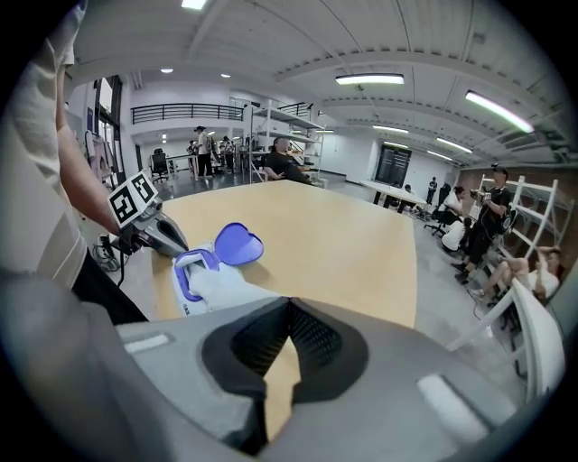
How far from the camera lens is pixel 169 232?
255 mm

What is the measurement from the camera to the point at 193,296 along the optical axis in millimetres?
159

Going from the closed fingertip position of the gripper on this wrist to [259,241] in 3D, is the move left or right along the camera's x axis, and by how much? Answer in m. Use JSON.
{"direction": "left", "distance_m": 0.051}

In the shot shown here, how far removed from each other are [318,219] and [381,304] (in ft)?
1.16

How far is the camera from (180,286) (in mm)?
165

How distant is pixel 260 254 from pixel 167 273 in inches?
8.42

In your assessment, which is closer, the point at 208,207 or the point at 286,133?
the point at 208,207

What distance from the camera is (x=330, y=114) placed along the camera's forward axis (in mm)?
3858

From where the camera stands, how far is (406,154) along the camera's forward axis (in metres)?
4.84

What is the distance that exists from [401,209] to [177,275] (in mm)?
2481

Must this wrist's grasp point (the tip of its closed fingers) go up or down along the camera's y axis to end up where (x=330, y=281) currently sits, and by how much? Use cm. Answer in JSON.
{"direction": "down", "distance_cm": 5.0}

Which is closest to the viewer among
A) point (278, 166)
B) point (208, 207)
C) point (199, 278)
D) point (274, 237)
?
point (199, 278)

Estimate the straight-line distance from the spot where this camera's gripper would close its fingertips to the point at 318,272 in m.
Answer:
0.18

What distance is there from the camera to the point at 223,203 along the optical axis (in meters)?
0.59

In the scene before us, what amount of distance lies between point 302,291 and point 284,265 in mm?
74

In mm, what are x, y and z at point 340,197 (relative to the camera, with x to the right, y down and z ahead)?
(320, -210, 823)

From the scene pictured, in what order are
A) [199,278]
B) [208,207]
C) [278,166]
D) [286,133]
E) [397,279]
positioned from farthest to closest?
[286,133]
[278,166]
[208,207]
[397,279]
[199,278]

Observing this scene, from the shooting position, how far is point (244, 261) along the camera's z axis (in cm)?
21.4

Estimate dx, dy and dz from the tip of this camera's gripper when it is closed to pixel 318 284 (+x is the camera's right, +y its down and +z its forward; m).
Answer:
(0.060, 0.052, 0.141)

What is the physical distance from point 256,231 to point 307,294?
0.800 feet

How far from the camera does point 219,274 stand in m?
0.19

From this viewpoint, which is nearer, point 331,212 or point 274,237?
point 274,237

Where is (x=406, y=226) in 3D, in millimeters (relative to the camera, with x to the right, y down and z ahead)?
(553, -20, 532)

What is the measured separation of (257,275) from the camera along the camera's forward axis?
0.841ft

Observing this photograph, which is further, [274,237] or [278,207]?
[278,207]

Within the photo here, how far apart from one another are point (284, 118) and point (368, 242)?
136.83 inches

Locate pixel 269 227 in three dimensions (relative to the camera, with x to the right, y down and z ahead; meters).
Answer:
(-0.066, -0.007, 0.422)
